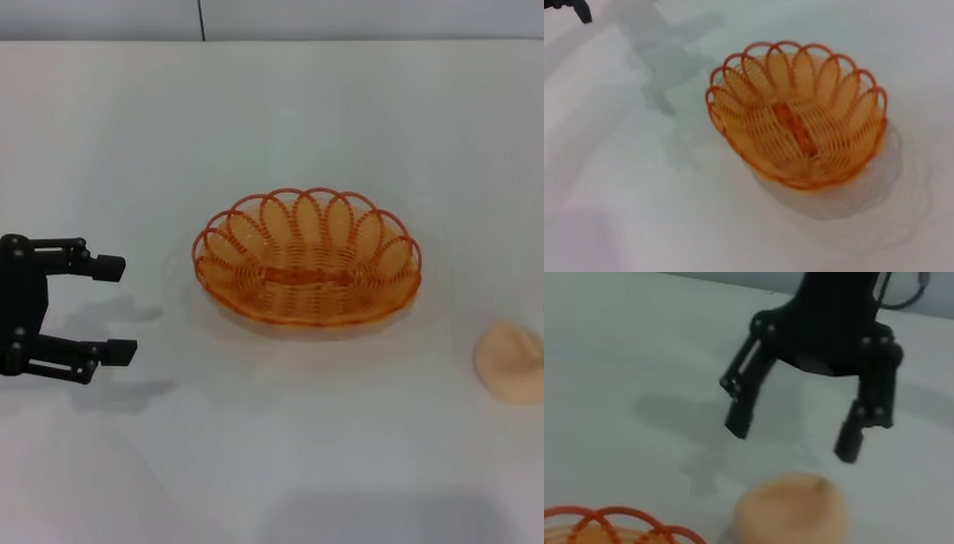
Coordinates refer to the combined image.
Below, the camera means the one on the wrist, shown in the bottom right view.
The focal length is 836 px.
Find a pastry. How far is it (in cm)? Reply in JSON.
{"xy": [789, 521], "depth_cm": 45.5}
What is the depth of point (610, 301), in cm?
83.7
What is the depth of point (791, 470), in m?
0.567
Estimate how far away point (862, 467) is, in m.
0.582
